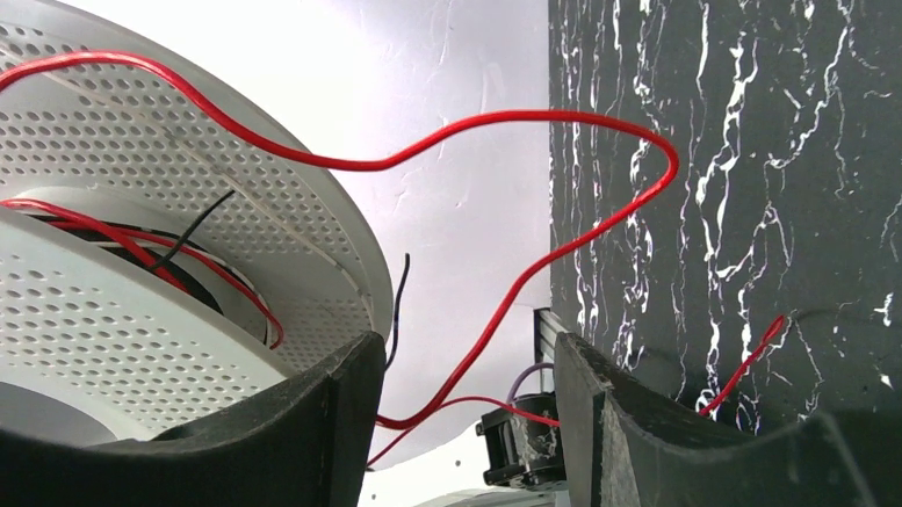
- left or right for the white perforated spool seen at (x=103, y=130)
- left
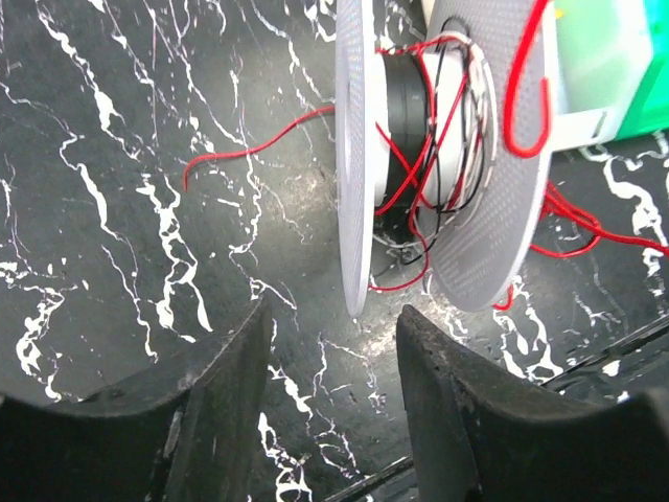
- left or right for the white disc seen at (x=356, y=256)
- right
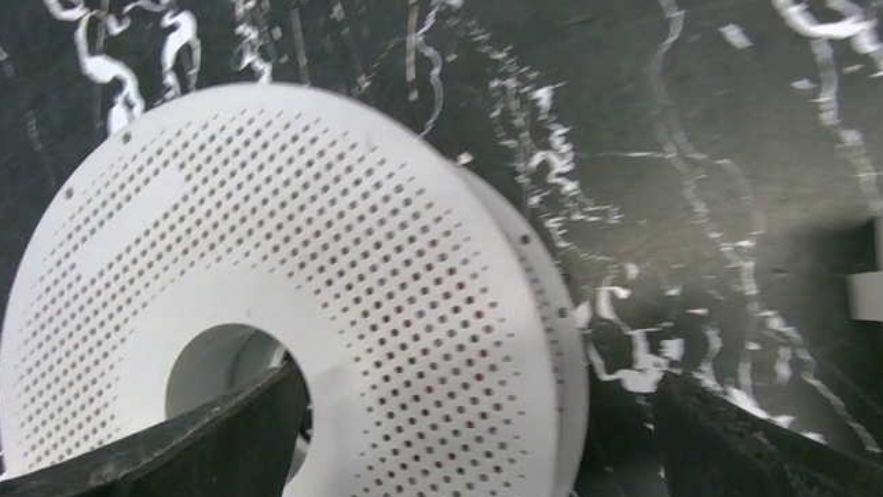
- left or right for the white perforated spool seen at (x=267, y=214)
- left
